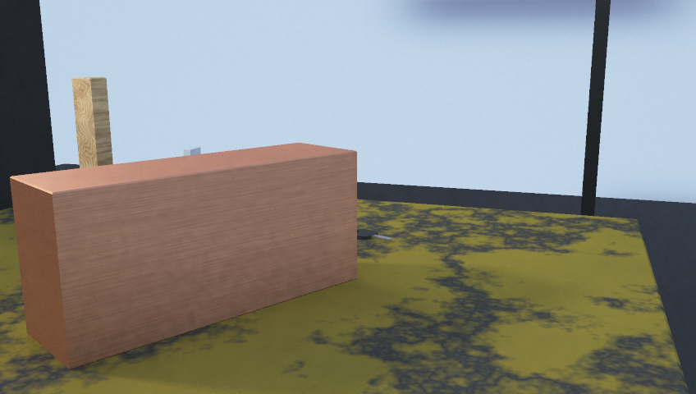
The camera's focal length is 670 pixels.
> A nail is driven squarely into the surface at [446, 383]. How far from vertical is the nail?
~0 degrees.
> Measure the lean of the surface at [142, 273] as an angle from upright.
~0 degrees.
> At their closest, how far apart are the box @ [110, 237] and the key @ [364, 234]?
~78 mm.
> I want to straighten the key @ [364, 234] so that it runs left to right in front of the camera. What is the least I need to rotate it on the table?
~40 degrees.
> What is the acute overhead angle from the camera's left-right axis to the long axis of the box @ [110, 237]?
~43 degrees.
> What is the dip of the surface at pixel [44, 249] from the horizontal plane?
~90 degrees.
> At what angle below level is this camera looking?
~12 degrees.
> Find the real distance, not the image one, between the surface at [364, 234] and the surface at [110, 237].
~287 mm.
